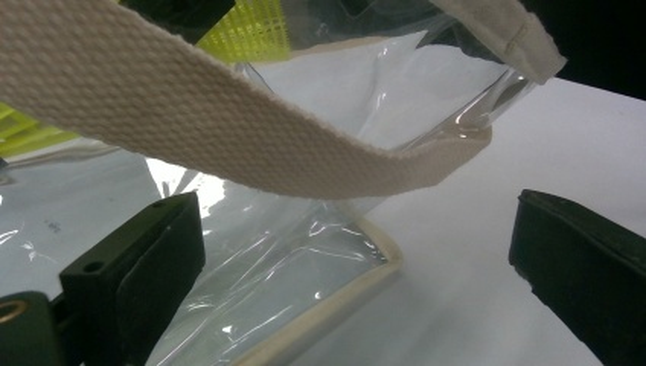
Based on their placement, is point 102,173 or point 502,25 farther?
point 102,173

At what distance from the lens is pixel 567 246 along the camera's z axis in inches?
2.90

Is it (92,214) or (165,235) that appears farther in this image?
(92,214)

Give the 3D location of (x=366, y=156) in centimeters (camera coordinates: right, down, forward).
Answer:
(0.9, -0.6, 7.1)

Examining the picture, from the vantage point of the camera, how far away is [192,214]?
83 mm

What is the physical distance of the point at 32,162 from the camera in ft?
0.860

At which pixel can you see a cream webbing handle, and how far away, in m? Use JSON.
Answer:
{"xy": [229, 121], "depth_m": 0.062}

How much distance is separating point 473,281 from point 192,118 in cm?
19.5

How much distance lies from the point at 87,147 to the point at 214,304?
206 millimetres

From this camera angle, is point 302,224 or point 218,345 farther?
point 302,224

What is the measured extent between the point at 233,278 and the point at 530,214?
0.508 feet

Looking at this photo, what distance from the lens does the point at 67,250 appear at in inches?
7.78

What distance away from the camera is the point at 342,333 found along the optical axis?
6.69 inches

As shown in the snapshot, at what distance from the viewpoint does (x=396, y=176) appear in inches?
3.34

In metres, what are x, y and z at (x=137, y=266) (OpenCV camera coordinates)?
(-0.034, 0.015, 0.061)

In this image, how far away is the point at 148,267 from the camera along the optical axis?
0.064 metres

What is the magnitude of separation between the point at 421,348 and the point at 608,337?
11.2 cm

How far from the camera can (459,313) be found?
183 mm
